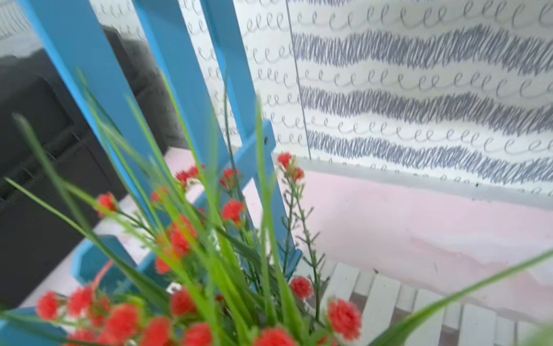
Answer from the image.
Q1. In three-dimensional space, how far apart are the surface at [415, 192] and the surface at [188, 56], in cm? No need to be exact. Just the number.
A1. 27

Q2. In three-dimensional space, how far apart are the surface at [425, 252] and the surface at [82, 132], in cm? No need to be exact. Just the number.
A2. 36

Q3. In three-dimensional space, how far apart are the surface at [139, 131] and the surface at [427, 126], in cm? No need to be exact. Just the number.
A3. 29

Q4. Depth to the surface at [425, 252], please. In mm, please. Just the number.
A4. 296

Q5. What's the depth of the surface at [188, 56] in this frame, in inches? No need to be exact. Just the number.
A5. 6

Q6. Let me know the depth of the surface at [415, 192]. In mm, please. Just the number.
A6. 346

